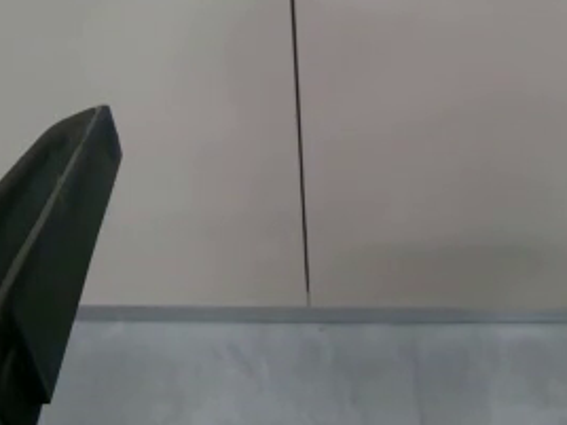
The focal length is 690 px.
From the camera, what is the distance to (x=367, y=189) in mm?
543

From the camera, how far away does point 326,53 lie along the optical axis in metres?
0.448

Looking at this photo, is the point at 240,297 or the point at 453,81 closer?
the point at 453,81

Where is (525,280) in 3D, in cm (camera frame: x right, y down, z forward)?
(22.2, 6.1, 62.3)

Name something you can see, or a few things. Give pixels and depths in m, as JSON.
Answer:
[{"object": "cupboard doors", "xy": [496, 43], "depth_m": 0.437}]

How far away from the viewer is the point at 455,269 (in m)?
0.616

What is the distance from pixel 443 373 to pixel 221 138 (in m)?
0.382

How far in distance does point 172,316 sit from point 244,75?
1.293ft

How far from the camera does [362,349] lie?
75.0 centimetres

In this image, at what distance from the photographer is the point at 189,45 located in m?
0.449

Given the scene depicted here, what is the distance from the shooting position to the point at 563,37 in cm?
43.0

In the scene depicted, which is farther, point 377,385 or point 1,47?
point 377,385

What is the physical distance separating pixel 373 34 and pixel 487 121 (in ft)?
0.374

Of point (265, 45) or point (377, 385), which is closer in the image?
point (265, 45)

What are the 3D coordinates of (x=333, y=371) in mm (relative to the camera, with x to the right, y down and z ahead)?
(54, 166, 739)

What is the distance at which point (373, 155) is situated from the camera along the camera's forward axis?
515 mm

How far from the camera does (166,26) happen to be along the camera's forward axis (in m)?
0.440

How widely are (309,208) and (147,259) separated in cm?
15.9
